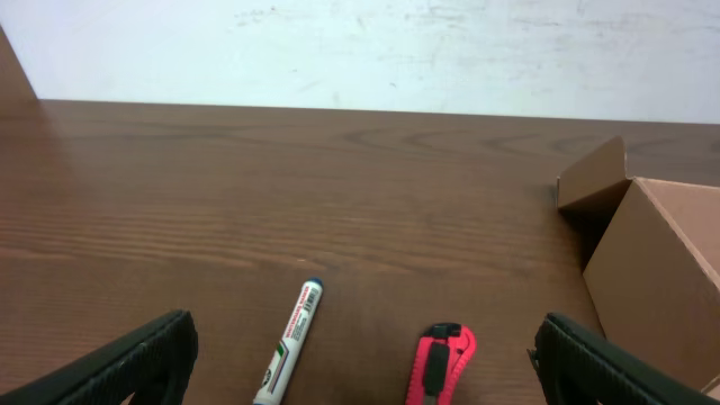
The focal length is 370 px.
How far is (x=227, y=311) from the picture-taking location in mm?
277

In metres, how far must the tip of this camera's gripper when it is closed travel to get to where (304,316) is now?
0.174

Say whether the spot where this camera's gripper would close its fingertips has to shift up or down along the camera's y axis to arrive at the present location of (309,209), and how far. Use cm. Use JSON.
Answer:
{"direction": "up", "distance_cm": 2.6}

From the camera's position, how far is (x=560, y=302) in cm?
29.2

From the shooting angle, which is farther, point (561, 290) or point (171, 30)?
point (171, 30)

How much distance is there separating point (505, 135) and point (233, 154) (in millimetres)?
382

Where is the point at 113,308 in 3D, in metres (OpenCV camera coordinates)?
(-0.190, 0.081, 0.276)

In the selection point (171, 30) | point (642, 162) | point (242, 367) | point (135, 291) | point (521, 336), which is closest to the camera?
point (242, 367)

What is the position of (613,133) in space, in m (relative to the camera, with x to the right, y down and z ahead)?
(0.380, -0.105, 0.548)

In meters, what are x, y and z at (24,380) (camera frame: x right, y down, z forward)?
(-0.215, 0.113, 0.231)

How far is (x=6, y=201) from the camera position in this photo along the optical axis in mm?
381

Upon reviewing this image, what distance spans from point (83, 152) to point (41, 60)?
9.26 inches

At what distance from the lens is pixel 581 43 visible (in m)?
0.513

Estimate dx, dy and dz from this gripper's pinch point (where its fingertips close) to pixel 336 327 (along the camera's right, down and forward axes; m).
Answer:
(-0.018, 0.058, 0.172)

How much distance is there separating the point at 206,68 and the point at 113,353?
0.580 m

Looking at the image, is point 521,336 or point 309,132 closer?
point 521,336

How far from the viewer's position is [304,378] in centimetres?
23.7

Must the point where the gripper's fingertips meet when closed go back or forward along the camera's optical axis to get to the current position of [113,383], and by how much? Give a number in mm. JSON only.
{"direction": "back", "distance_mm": 27}

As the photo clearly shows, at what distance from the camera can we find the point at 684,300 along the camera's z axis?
7.79 inches

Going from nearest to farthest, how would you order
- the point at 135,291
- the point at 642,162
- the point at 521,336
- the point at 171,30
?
1. the point at 521,336
2. the point at 135,291
3. the point at 642,162
4. the point at 171,30

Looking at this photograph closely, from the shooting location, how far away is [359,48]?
20.93 inches

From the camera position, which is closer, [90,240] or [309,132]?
[90,240]

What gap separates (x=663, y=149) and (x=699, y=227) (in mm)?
329

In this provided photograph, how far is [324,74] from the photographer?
21.93 inches

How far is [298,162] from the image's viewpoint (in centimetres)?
45.7

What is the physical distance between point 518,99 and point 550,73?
0.056 m

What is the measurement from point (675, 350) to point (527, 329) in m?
0.088
